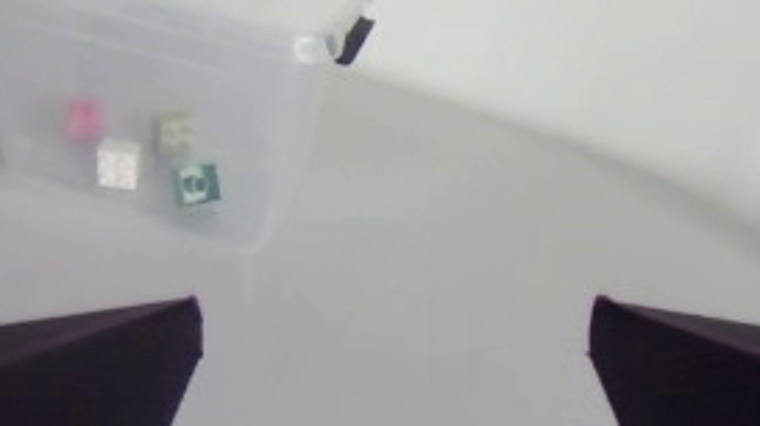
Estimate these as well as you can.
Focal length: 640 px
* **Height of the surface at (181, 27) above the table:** 170 millimetres
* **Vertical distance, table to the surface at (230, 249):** 0 millimetres
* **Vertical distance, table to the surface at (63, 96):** 91 millimetres
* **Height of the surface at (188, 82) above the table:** 129 millimetres
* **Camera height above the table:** 296 millimetres
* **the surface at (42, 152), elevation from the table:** 33 millimetres
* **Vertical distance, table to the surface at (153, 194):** 26 millimetres
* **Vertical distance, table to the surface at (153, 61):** 138 millimetres
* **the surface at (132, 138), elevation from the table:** 73 millimetres
